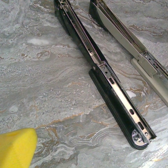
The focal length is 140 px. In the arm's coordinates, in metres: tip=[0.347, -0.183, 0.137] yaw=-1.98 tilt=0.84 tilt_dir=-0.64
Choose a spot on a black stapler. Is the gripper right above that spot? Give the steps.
Black stapler: at (107, 84)
Where the gripper would land: (84, 136)
Error right in the picture ≈ 0.028 m
Error up in the picture ≈ 0.074 m
Picture right, in the arm's axes = (cos(yaw), sin(yaw)) = (cos(-1.98), sin(-1.98)) = (-0.398, -0.917)
Picture up, in the arm's axes = (-sin(yaw), cos(yaw)) = (0.917, -0.398)
Move = error right * picture right + error up * picture up = 0.028 * (-0.398, -0.917) + 0.074 * (0.917, -0.398) = (0.057, -0.055) m
New position = tip + move = (0.347, -0.183) + (0.057, -0.055) = (0.404, -0.238) m
Length of the move = sqrt(0.057^2 + (-0.055)^2) = 0.079 m
Lined up (within 0.02 m)? 0.079 >= 0.02, so no
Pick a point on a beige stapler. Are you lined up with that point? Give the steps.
Beige stapler: at (146, 66)
Where the gripper would land: (84, 136)
Error right in the picture ≈ 0.103 m
Error up in the picture ≈ 0.117 m
Picture right, in the arm's axes = (cos(yaw), sin(yaw)) = (cos(-1.98), sin(-1.98)) = (-0.398, -0.917)
Picture up, in the arm's axes = (-sin(yaw), cos(yaw)) = (0.917, -0.398)
Move = error right * picture right + error up * picture up = 0.103 * (-0.398, -0.917) + 0.117 * (0.917, -0.398) = (0.066, -0.141) m
New position = tip + move = (0.347, -0.183) + (0.066, -0.141) = (0.413, -0.324) m
Length of the move = sqrt(0.066^2 + (-0.141)^2) = 0.156 m
Lined up (within 0.02 m)? 0.156 >= 0.02, so no
